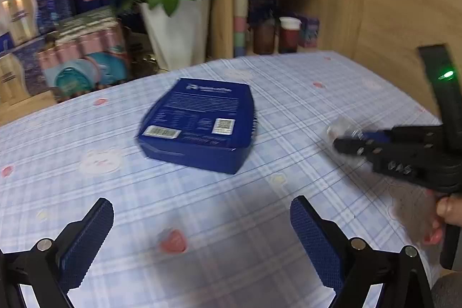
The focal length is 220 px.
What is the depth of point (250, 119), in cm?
26.8
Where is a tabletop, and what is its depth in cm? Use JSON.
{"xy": [22, 183], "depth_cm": 24.2}
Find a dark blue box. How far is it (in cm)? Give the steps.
Position in the image: (197, 122)
Opposite edges: (147, 112), (255, 132)
Apparent size = √((255 - 147)² + (132 - 112)²) = 110 px
True size ≈ 13.9 cm
Depth = focal length × true size / apparent size = 220 × 13.9 / 110 = 27.8 cm
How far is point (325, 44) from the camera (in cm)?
64.5
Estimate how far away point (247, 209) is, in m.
0.212
